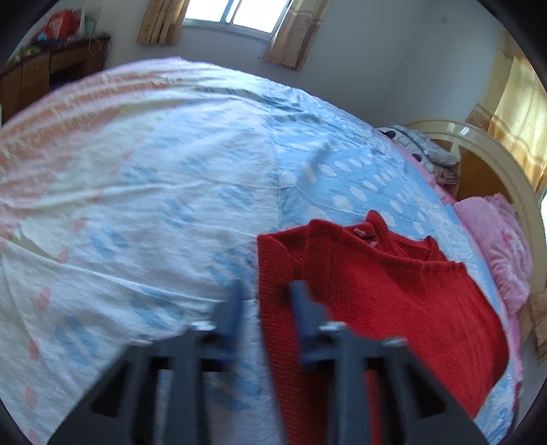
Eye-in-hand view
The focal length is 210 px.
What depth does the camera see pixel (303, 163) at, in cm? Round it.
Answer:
25
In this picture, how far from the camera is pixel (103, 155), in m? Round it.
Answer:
0.15
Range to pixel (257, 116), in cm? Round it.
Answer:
33
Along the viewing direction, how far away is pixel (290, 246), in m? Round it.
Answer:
0.14
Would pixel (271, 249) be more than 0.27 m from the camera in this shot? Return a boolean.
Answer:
False
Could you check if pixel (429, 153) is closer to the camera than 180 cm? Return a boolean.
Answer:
True
